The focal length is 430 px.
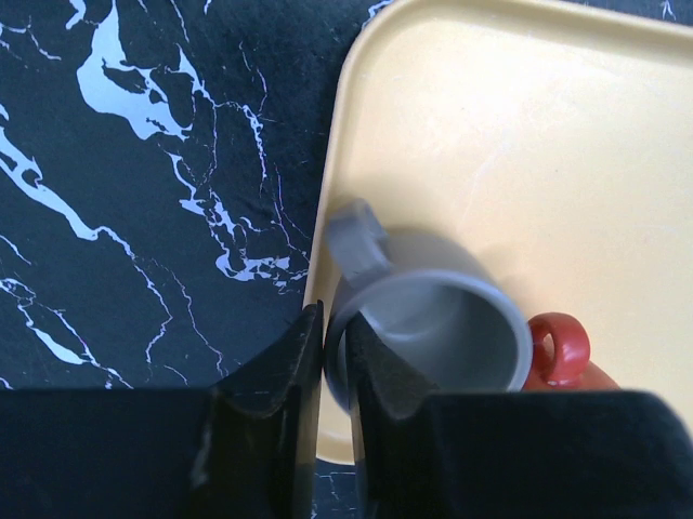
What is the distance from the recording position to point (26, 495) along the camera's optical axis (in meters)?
0.03

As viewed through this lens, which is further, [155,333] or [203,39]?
[155,333]

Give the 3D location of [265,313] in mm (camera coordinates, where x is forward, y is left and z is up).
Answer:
(194, 33, -23)

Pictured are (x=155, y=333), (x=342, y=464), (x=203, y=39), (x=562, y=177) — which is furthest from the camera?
(x=342, y=464)

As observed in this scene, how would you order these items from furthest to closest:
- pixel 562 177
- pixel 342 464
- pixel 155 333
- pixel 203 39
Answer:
pixel 342 464 > pixel 155 333 > pixel 562 177 > pixel 203 39

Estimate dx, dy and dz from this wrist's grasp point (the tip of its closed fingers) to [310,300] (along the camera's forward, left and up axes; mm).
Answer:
(25, 10, 3)

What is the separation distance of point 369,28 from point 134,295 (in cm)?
14.5

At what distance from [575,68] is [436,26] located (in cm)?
5.0

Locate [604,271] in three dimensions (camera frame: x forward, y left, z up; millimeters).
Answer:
(183, -116, -4)

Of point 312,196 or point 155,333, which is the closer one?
point 312,196

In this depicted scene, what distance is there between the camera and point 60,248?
0.17 metres

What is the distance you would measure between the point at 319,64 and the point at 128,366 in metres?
0.17

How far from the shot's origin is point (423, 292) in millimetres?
175

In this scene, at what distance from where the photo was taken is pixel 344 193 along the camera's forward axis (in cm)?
16.2

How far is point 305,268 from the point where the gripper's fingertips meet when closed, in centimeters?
3.9

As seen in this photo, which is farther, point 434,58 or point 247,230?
point 247,230

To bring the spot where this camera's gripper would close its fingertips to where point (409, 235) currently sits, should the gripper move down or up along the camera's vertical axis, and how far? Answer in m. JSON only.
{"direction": "up", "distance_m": 0.029}

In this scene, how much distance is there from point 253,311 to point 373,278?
8.3 cm

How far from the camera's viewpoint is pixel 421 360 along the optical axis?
17.3cm

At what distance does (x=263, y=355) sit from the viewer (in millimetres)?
98

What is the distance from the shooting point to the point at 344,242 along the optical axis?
0.431 feet

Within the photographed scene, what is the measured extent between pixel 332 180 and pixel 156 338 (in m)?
0.12

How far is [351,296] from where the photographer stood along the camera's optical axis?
0.425 ft

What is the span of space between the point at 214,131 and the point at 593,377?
0.16 meters

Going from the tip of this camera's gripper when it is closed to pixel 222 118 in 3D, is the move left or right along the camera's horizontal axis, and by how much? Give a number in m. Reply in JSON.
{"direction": "left", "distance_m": 0.040}

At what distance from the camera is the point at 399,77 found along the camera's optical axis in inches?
5.58

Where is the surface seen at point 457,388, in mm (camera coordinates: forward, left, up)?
(156, -44, -47)
